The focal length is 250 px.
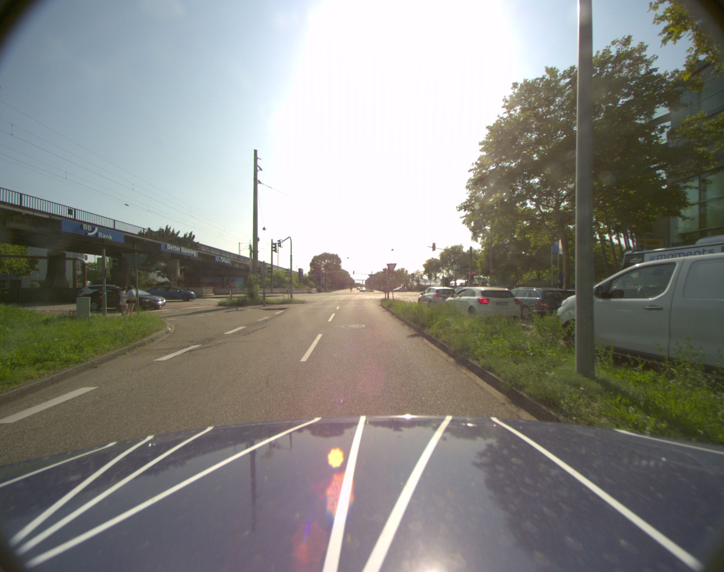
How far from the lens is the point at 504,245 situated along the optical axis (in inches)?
1834

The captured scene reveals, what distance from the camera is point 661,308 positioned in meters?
3.78

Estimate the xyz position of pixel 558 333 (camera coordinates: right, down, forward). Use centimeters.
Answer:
(359, 83, 469)

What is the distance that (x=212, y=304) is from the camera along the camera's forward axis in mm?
22339

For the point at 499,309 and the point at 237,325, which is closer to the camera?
the point at 499,309

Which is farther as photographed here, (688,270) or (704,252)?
(704,252)

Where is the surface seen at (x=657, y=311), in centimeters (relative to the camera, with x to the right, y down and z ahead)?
(441, 34, 381)

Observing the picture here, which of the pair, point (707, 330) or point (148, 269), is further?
point (148, 269)

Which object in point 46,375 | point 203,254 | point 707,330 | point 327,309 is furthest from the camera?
point 203,254

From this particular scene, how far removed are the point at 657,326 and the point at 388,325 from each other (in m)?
7.68

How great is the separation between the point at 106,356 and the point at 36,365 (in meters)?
1.08

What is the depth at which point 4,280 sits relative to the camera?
5657 cm

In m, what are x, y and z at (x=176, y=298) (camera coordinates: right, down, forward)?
(-17.85, 0.94, 24.25)

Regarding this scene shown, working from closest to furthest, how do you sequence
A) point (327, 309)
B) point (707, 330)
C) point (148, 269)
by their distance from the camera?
point (707, 330) → point (327, 309) → point (148, 269)

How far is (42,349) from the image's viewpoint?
5.39 m

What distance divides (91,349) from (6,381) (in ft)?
5.96

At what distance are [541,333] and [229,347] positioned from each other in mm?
7652

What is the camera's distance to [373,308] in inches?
714

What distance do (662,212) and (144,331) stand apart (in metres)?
24.2

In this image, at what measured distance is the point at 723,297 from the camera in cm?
318

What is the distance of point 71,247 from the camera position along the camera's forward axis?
24058 mm

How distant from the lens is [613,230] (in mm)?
18967

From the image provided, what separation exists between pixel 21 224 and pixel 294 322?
70.7 ft
